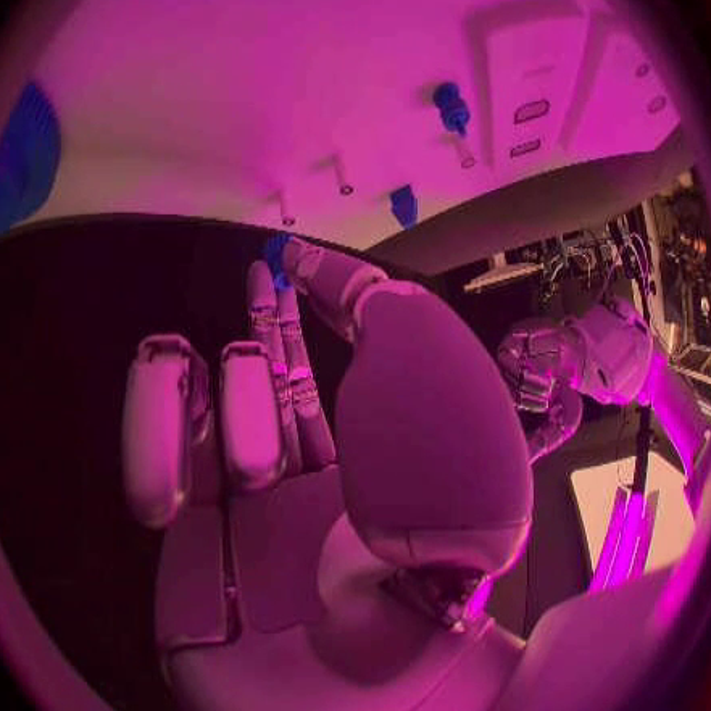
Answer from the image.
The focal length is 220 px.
Question: depth check: pixel (192, 166) vs pixel (416, 131), which is farther
Answer: Of pixel (192, 166) and pixel (416, 131), the one sitting further away is pixel (416, 131).

Question: How far back from the lens is pixel (311, 158)?
Answer: Measured from the camera, pixel (311, 158) is 0.100 meters away.

Question: camera to pixel (407, 129) distance pls
Answer: In this image, the depth of pixel (407, 129) is roughly 0.093 meters.

Question: closer one? pixel (200, 213) / pixel (295, 107)
Answer: When pixel (200, 213) and pixel (295, 107) are compared by distance to the camera, the closer is pixel (295, 107).

Question: So how far away from us is pixel (394, 139) in this picture?
Answer: Pixel (394, 139) has a depth from the camera of 0.099 meters.

Question: Find the real distance, not the image one, between pixel (200, 213) and pixel (192, 166).
Answer: distance from pixel (200, 213) to pixel (192, 166) is roughly 0.038 meters

